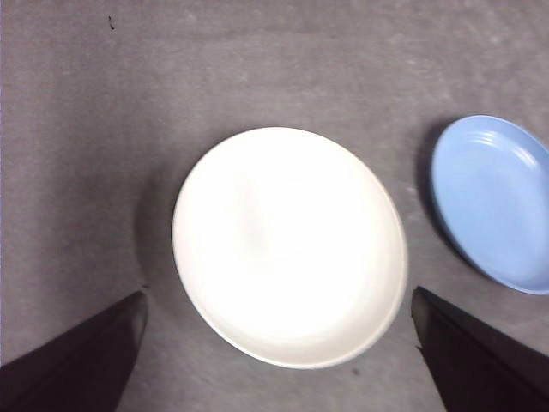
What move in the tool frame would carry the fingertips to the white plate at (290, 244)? Move the gripper 0.7 centimetres to the right, 8.1 centimetres down and 20.7 centimetres forward.
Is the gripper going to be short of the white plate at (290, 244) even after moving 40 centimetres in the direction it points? no
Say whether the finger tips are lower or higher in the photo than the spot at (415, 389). The finger tips are higher in the photo.
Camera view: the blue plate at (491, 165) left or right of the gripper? The blue plate at (491, 165)? right.
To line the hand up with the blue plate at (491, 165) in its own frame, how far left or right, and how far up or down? The in-plane displacement from the gripper axis to the blue plate at (491, 165) amounts to 24.1 centimetres to the right and 4.3 centimetres down.
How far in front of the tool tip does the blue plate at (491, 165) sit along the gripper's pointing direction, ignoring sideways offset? About 33.5 centimetres along the axis.
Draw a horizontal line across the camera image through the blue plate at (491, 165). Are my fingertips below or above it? The fingertips appear below the blue plate at (491, 165) in the camera image.
